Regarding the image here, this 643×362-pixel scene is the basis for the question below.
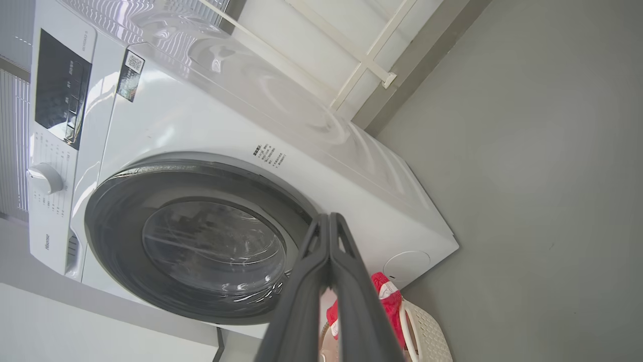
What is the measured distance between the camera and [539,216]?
1.555 ft

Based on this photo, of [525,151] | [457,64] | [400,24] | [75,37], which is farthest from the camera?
[400,24]

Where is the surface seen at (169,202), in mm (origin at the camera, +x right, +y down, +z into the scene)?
(-267, 1, 432)

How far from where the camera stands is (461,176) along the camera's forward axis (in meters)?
0.71

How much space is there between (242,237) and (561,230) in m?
0.61

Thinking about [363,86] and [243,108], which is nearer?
[243,108]

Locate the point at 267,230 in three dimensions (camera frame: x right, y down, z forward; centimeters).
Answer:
(-10.6, 5.7, 49.3)

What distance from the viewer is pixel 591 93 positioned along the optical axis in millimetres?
475

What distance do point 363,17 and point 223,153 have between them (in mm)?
1119

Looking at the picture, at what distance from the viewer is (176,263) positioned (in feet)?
1.82

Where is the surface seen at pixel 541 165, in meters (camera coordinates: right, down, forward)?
(0.478, -0.078, 0.514)

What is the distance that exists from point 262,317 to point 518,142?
757 millimetres

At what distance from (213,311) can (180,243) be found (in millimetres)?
194

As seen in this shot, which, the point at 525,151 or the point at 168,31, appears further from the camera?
the point at 525,151

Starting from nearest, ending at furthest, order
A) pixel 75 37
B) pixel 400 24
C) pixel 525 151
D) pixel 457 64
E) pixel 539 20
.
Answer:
pixel 75 37 → pixel 525 151 → pixel 539 20 → pixel 457 64 → pixel 400 24

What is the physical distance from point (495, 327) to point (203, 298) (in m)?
0.63

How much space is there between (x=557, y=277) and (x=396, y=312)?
28.2cm

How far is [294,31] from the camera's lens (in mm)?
1144

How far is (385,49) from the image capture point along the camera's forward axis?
1208 mm

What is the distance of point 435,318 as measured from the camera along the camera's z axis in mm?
575

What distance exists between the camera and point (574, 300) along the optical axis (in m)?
0.37

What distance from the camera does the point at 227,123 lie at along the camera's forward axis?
38.2 cm

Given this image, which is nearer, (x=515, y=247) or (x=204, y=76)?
(x=204, y=76)
